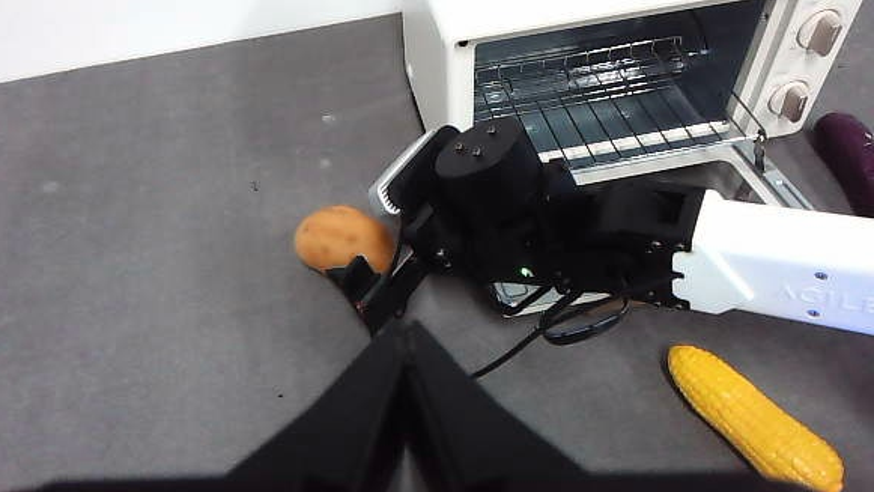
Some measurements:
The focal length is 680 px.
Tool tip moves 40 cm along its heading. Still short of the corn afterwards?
no
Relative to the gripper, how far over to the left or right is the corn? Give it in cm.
The side-to-side move that centers the gripper on the corn is 24.9 cm to the right.
